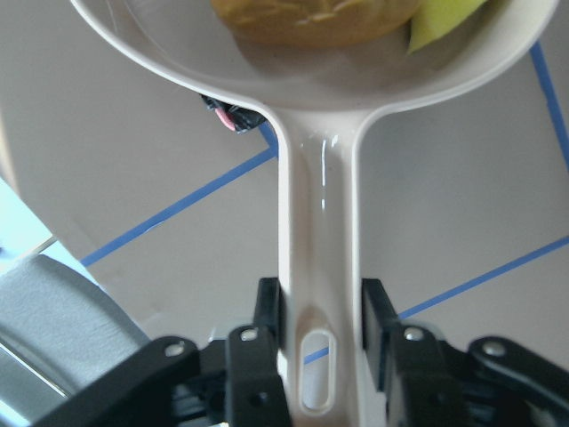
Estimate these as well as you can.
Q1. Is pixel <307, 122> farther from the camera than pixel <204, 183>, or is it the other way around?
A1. pixel <204, 183>

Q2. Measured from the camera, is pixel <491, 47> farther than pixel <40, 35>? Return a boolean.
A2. false

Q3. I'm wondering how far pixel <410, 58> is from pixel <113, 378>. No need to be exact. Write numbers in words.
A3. eight inches

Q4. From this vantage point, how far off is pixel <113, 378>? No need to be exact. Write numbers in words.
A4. four inches

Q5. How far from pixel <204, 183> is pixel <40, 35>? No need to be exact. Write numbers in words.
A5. seven inches

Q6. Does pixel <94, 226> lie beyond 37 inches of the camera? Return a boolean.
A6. false

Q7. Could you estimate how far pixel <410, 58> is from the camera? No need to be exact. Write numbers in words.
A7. eight inches

